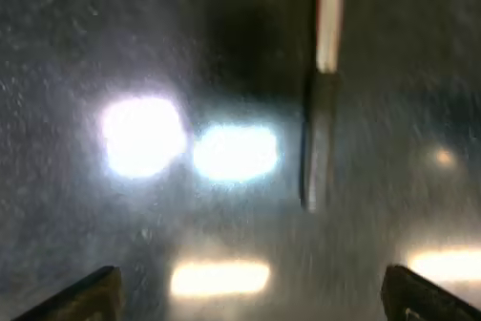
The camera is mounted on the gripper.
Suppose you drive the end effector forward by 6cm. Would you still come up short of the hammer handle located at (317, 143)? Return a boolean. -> True
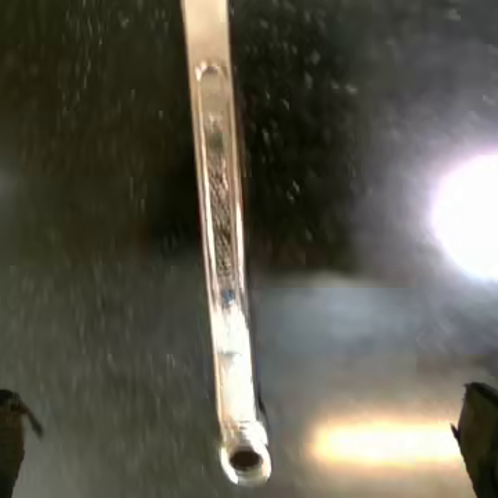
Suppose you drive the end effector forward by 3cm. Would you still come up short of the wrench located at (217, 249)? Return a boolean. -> True
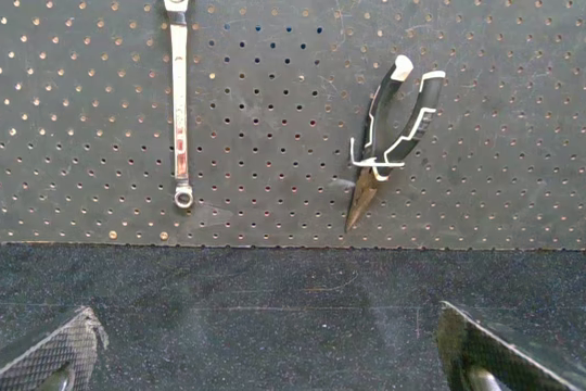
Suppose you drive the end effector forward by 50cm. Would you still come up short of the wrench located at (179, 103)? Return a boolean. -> False
